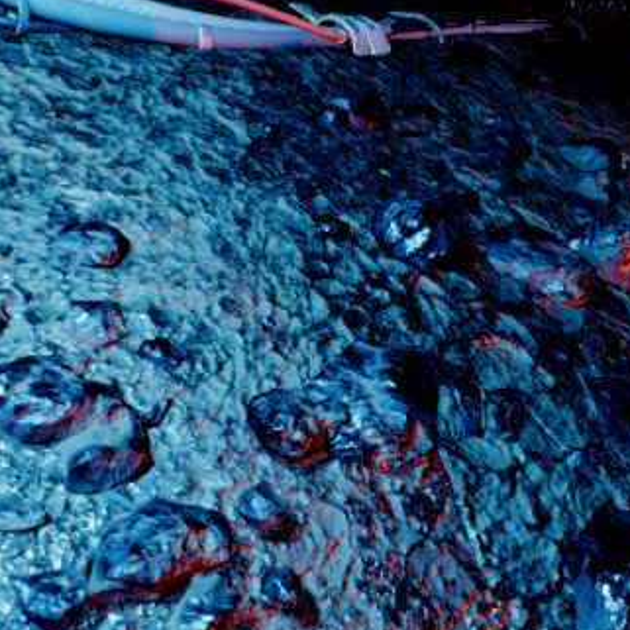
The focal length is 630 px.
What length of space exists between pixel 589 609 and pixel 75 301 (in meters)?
1.04

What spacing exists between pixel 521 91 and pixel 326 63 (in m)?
0.97

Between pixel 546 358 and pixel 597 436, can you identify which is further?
pixel 546 358

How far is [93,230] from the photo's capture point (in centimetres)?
128

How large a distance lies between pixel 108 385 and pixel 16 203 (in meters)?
0.50

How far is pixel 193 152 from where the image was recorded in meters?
1.61

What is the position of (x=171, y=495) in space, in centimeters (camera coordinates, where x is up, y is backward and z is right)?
(-28, -96, -22)

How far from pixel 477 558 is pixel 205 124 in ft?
4.22

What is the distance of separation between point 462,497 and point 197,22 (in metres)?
1.69

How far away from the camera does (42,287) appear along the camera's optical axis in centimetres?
118

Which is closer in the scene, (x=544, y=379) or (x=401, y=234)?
(x=544, y=379)

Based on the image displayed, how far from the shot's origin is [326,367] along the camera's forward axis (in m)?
1.23

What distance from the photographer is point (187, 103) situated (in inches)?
69.9

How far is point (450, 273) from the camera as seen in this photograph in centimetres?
160

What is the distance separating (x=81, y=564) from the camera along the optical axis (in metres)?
0.86

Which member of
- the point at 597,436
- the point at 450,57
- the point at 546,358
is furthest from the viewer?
the point at 450,57

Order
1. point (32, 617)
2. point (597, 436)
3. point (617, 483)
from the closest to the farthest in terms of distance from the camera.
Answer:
point (32, 617), point (617, 483), point (597, 436)

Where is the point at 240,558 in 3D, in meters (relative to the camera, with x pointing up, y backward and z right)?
(-0.37, -0.92, -0.11)

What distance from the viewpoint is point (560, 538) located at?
1110 mm

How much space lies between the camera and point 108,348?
1.11 metres

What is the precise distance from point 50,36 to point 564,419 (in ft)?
5.46

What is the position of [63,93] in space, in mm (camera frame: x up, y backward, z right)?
(545, -1636, -620)

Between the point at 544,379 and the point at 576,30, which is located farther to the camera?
the point at 576,30
